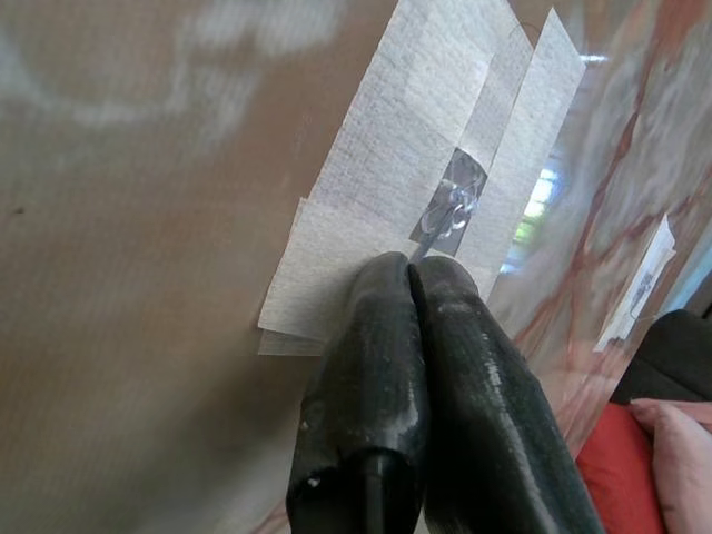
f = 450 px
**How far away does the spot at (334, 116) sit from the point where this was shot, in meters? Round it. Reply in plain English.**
In this image, the depth of the spot at (334, 116) is roughly 0.08 m.

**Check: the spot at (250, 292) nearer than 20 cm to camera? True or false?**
True

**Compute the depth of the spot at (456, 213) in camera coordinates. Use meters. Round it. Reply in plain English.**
From where the picture was taken, the spot at (456, 213) is about 0.12 m away.

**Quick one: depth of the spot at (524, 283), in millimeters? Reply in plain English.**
Relative to the camera, the spot at (524, 283) sits at a depth of 176 mm.

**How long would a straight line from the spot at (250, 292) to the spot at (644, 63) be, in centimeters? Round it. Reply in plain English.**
In the real scene, the spot at (250, 292) and the spot at (644, 63) are separated by 18 cm, point to point.

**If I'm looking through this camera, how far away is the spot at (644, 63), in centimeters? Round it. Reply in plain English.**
Looking through the camera, the spot at (644, 63) is about 17 cm away.

